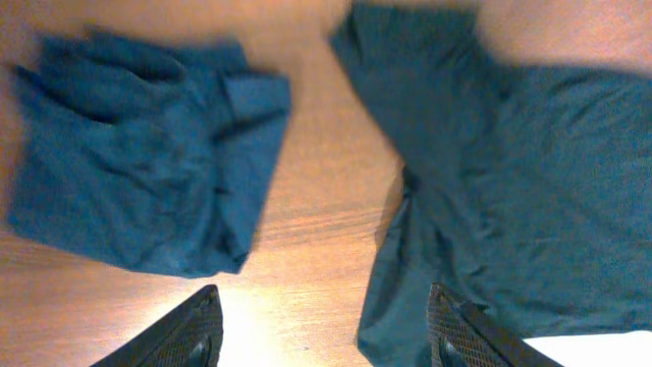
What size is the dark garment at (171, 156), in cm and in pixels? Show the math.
Actual size ≈ 28.5 cm
Edges: (27, 145), (274, 164)
Apparent size = √((274 - 27)² + (164 - 145)²) = 248 px
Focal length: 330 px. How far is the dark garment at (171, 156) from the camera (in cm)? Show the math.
Depth = focal length × actual size / apparent size = 330 × 28.5 / 248 = 37.9 cm
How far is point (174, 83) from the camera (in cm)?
33.7
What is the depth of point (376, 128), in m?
0.396
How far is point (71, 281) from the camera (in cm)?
42.6
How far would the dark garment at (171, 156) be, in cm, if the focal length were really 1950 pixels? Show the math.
Depth = focal length × actual size / apparent size = 1950 × 28.5 / 248 = 224.1 cm
